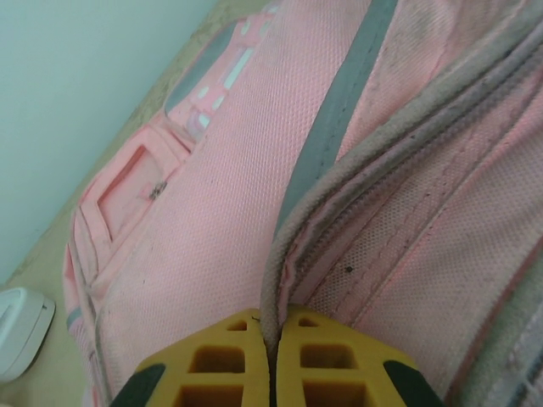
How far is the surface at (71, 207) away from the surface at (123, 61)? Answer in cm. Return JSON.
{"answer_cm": 25.6}

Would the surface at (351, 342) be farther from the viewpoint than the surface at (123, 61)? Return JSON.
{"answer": false}

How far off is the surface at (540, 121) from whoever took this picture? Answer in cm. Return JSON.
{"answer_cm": 8.8}

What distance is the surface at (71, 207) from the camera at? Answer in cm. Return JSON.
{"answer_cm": 46.4}

